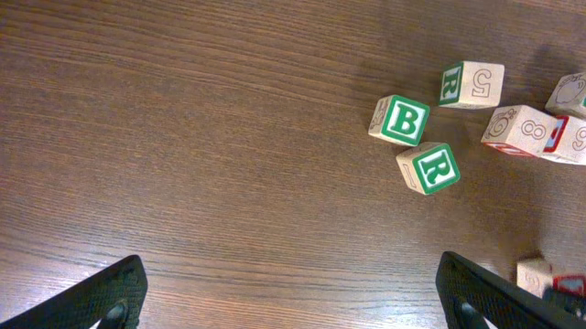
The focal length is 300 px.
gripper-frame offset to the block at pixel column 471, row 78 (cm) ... 12.7 right, 3.6 up, 14.6 forward
